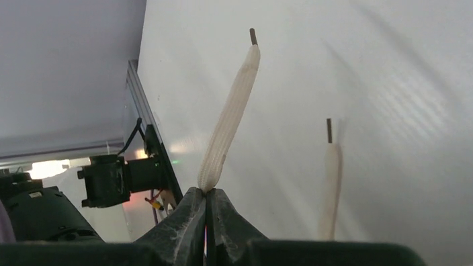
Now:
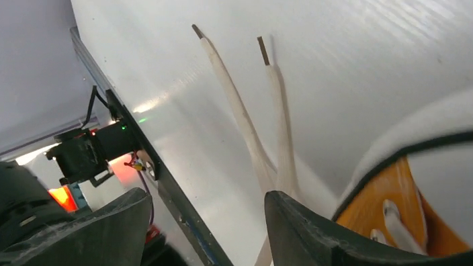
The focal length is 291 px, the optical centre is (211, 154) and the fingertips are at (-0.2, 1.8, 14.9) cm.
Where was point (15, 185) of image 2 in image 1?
[64, 212]
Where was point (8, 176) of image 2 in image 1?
[58, 203]
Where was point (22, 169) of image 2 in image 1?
[66, 198]
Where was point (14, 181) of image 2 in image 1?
[64, 209]
